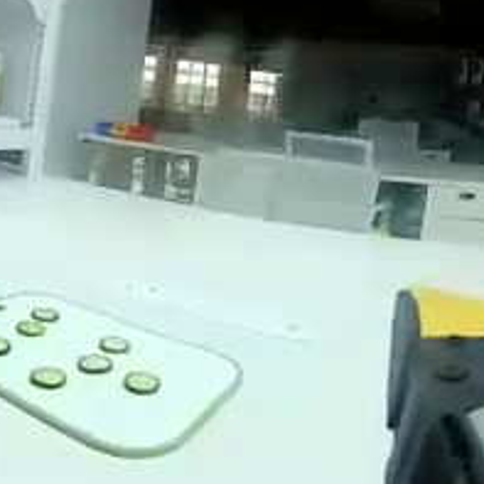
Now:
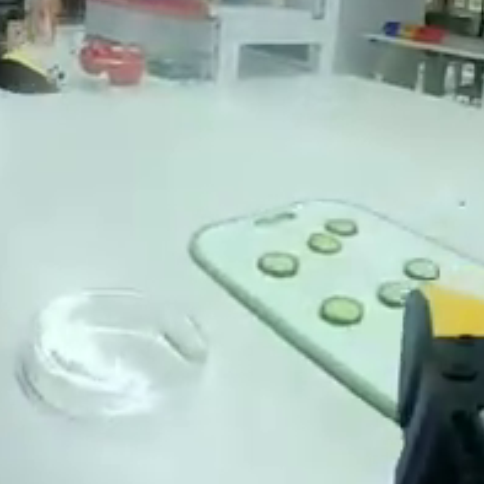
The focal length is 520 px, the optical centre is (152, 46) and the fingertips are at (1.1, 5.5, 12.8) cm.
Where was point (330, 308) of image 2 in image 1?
[38, 376]
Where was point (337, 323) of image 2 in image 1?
[45, 387]
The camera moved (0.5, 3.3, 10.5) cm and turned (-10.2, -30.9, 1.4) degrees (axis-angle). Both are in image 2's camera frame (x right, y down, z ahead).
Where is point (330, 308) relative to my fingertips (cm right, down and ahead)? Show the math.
Match in image 1: (38, 376)
Lens distortion: too large to triangulate
Estimated depth ≈ 30.6 cm
Right of the camera ≈ 12.1 cm
Down from the camera ≈ 17.8 cm
From the fingertips = (right, down, depth) - fingertips = (12.1, 17.8, 30.6) - (1.1, 5.5, 12.8) = (11.0, 12.3, 17.8) cm
Is that point where the fingertips would close? no
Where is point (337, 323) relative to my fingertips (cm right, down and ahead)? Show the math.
Match in image 1: (45, 387)
Lens distortion: too large to triangulate
Estimated depth ≈ 29.3 cm
Right of the camera ≈ 12.2 cm
Down from the camera ≈ 18.3 cm
From the fingertips = (right, down, depth) - fingertips = (12.2, 18.3, 29.3) - (1.1, 5.5, 12.8) = (11.1, 12.8, 16.5) cm
Is that point where the fingertips would close? no
